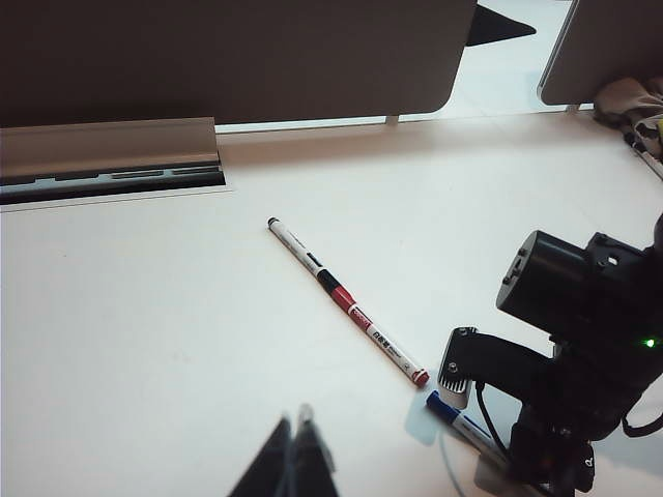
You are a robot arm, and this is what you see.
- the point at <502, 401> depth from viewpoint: 474 mm
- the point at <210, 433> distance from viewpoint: 421 mm
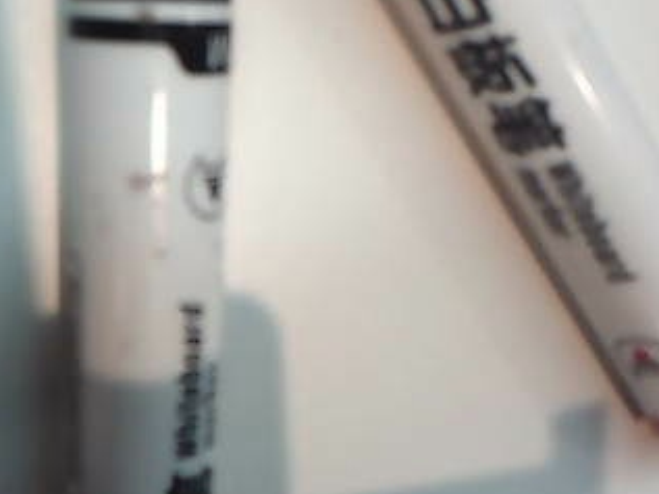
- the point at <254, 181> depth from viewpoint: 100 mm
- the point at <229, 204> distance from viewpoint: 100 mm
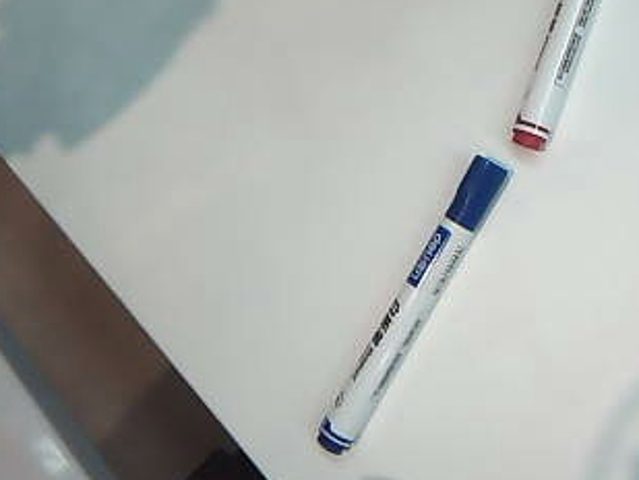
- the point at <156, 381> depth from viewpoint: 1396 mm
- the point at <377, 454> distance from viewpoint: 425 mm
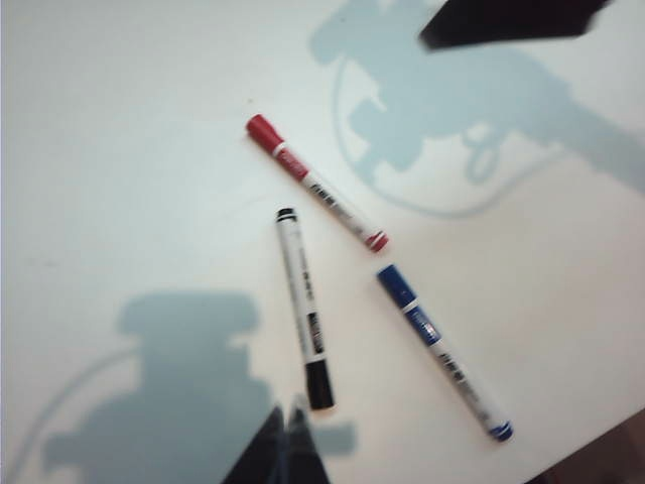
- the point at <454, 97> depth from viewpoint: 405 mm
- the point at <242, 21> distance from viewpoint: 400 mm
